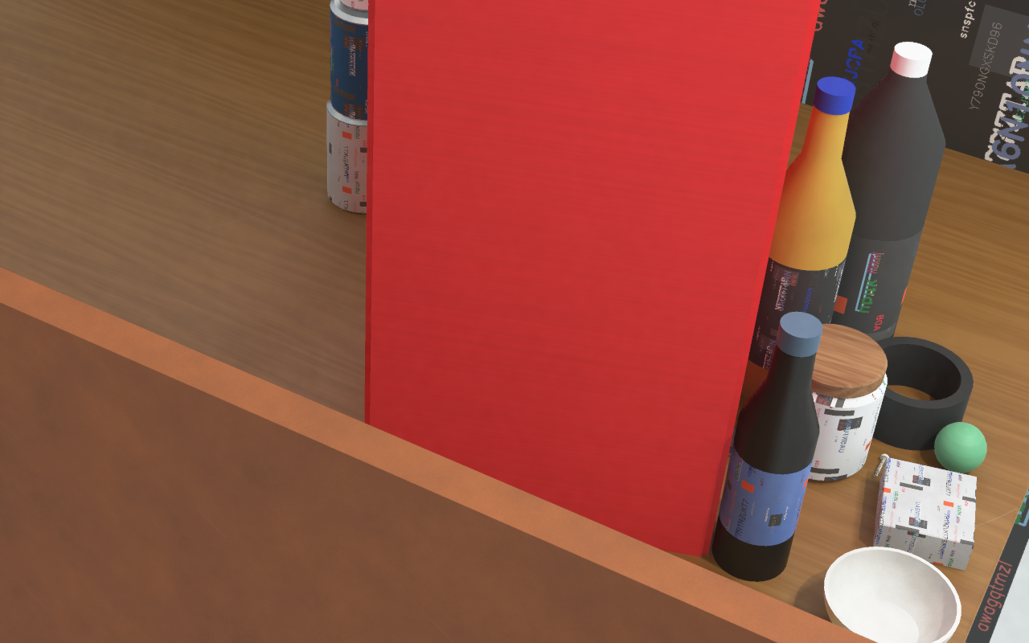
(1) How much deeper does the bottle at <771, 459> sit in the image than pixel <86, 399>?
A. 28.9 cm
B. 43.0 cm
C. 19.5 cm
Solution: B.
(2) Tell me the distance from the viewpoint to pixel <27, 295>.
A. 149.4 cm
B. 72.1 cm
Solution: B.
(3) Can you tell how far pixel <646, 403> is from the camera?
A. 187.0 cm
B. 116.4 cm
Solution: B.
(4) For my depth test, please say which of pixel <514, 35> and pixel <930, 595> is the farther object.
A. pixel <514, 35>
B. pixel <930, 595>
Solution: B.
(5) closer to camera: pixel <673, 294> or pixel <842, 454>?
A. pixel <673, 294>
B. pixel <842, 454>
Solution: A.
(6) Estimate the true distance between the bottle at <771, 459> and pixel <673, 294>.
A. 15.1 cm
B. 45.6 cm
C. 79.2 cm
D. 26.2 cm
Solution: A.
